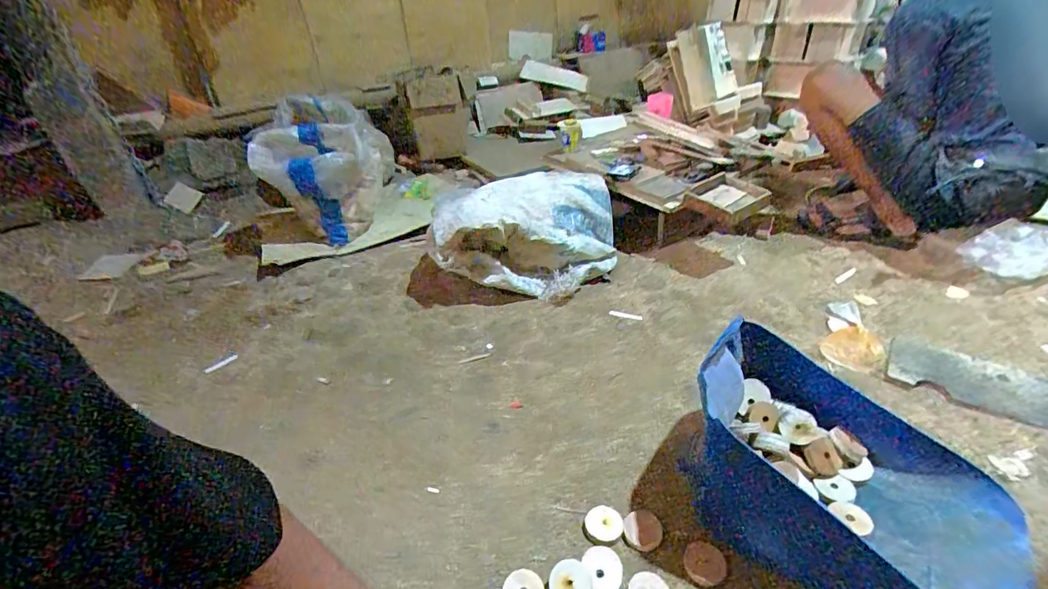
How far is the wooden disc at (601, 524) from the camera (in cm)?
65.4
